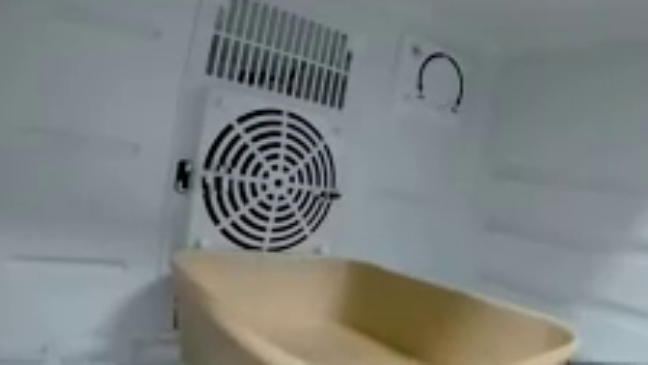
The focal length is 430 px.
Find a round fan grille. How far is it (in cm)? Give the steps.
Location: (267, 169)
Edges: (269, 108), (269, 250)
Apparent span = 250 - 108 = 142 px
Real span ~ 7.9 cm
Depth = focal length * real span / apparent span = 430 * 7.9 / 142 = 23.9 cm
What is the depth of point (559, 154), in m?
0.29
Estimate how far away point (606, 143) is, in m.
0.26
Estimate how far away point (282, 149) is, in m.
0.24
